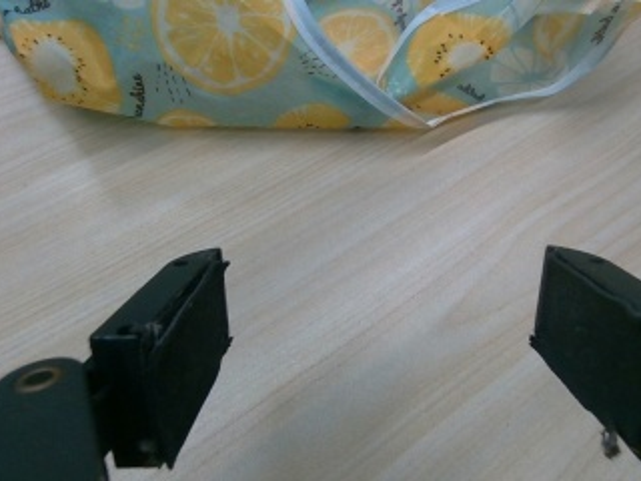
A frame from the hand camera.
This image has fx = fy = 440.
### what is distance of the bag @ (225, 61) to the camera
Give it in m. Reply in plain English.
The distance between the lens and the bag @ (225, 61) is 0.168 meters.

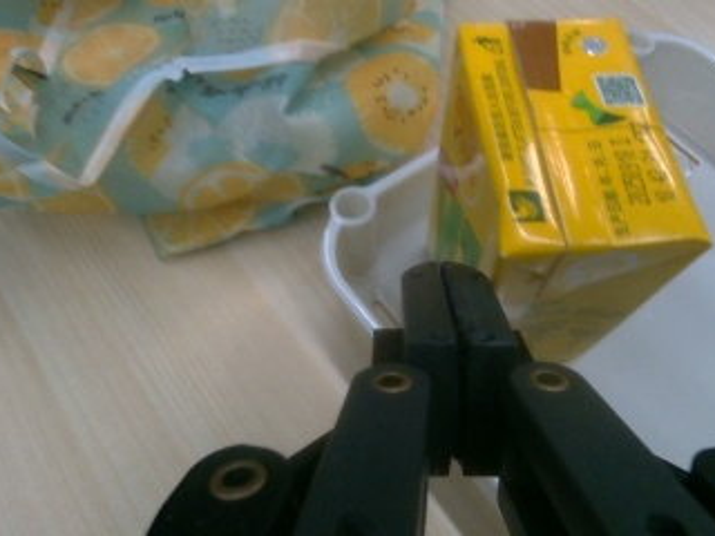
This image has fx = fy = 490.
### what is distance of the carton @ (570, 168) to the camera
Give it in m. Reply in plain English.
The distance between the lens and the carton @ (570, 168) is 0.092 meters.

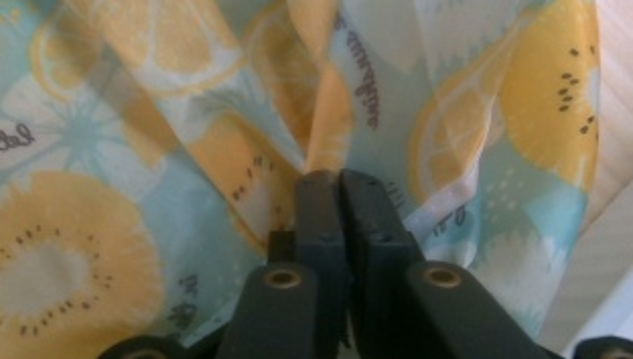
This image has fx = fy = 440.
### what is distance of the cloth @ (67, 136) to the camera
Give it in m. Reply in plain English.
The distance between the lens and the cloth @ (67, 136) is 0.094 meters.

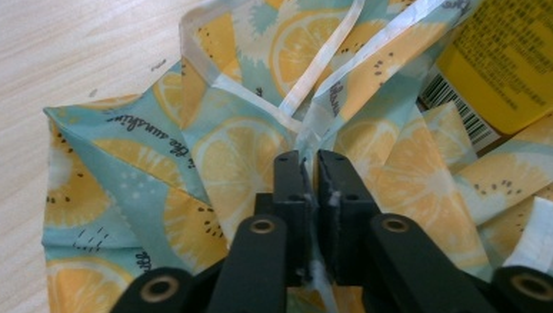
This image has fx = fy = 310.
### what is distance of the yellow box @ (530, 47) to the camera
Give it in m. Reply in plain English.
The distance between the lens and the yellow box @ (530, 47) is 0.090 meters.

